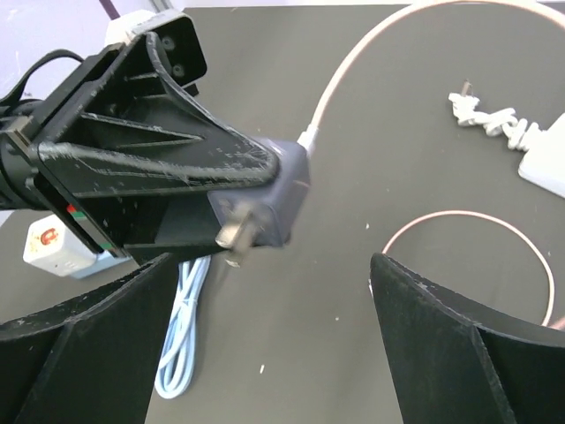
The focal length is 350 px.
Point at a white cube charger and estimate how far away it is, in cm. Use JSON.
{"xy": [54, 249], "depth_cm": 39.5}
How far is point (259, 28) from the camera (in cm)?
65.0
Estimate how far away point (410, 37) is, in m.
0.514
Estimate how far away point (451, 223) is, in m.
0.357
